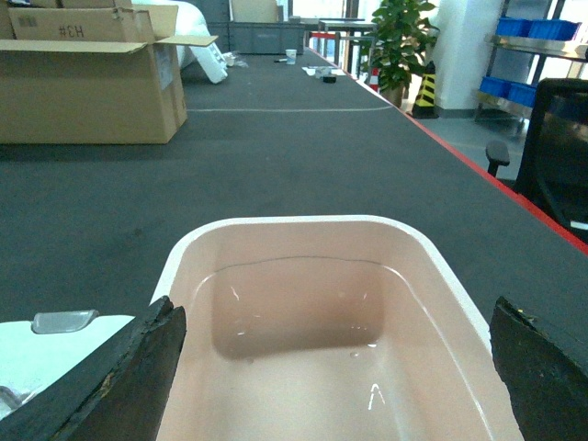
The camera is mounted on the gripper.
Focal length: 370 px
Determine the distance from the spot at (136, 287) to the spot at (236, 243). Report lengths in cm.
22.8
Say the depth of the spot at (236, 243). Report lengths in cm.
36.2
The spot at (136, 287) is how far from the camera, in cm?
50.9
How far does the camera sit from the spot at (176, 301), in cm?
29.1
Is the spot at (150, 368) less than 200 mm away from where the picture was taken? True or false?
True
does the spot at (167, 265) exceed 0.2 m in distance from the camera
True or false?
True
